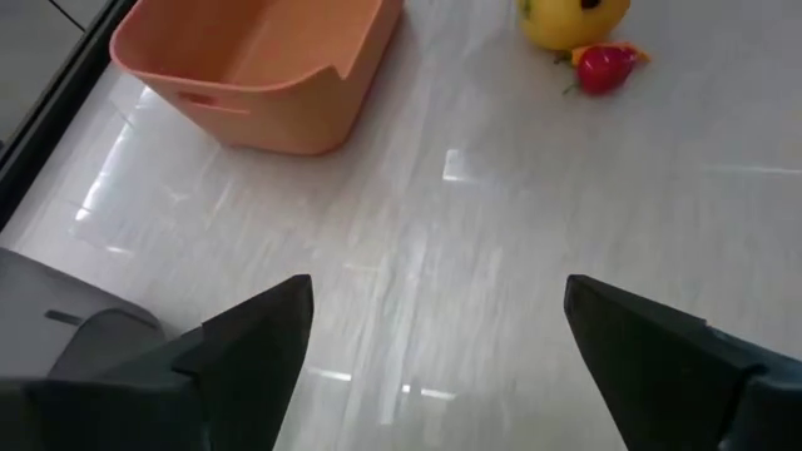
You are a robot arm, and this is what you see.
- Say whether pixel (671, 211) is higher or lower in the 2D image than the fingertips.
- higher
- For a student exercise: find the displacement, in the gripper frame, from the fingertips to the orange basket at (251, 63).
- left by 0.136 m; up by 0.070 m; forward by 0.257 m
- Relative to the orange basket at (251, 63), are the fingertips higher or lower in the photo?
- lower
